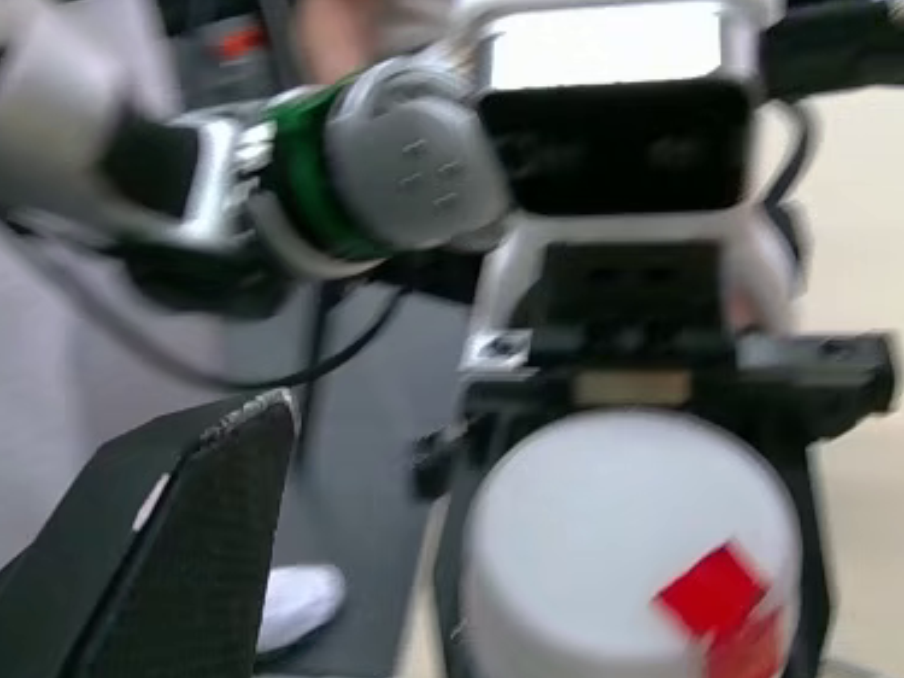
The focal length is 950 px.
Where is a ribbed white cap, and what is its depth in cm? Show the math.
Location: (611, 500)
Opposite edges: (464, 586), (796, 586)
Size in pixels = 796 - 464 = 332 px
Real size ≈ 3.3 cm
Depth = focal length × real size / size in pixels = 950 × 3.3 / 332 = 9.4 cm
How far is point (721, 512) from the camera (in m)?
0.095
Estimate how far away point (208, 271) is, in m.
0.332
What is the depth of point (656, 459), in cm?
10.1
